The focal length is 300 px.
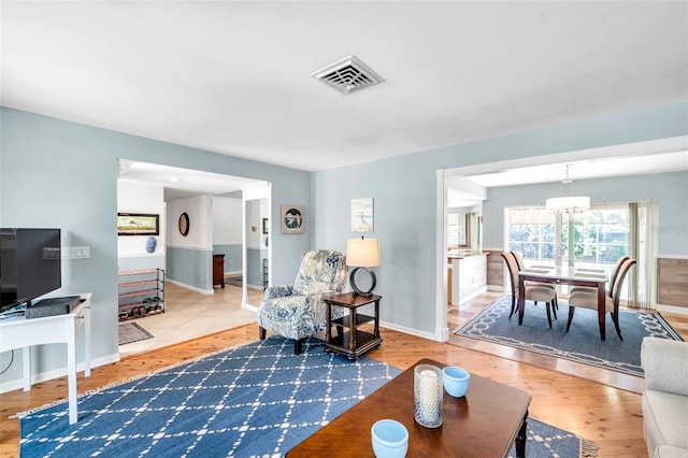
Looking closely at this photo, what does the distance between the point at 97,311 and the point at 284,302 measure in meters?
1.81

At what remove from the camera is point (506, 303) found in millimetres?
5406

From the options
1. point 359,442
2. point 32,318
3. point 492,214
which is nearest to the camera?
point 359,442

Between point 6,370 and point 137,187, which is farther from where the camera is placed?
point 137,187

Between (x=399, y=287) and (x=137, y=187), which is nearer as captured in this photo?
(x=399, y=287)

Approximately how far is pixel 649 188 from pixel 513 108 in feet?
15.3

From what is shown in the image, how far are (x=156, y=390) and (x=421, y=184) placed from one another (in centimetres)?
347

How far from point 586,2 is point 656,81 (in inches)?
48.3

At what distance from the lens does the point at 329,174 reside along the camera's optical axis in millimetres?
4867

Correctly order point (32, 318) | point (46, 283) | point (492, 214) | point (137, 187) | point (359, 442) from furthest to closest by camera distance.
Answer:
1. point (492, 214)
2. point (137, 187)
3. point (46, 283)
4. point (32, 318)
5. point (359, 442)

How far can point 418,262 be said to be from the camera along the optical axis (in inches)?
151

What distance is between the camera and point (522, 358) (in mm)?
3119

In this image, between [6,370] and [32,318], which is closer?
[32,318]

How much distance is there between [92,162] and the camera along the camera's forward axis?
290cm

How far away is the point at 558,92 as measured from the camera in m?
2.16

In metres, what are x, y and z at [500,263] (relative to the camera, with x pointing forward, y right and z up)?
(6.47, 3.43, -0.77)

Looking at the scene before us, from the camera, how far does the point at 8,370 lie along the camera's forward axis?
8.15ft

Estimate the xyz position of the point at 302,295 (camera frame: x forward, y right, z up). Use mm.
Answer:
(3775, -529, -845)

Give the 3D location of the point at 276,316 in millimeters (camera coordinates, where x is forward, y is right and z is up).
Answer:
(3297, -750, -978)

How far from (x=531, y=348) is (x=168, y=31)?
427cm

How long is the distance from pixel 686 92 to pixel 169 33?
346 cm

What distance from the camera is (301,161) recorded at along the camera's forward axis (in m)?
4.37

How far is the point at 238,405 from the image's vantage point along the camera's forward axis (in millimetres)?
2271
